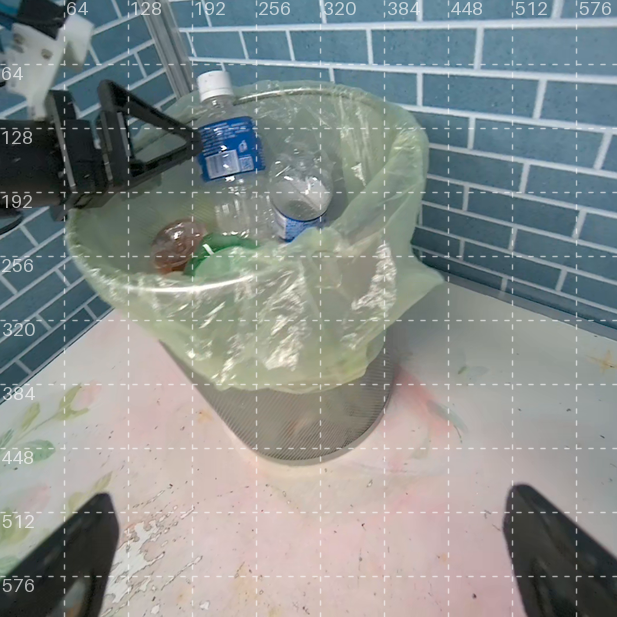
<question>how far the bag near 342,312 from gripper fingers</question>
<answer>around 15.5 cm</answer>
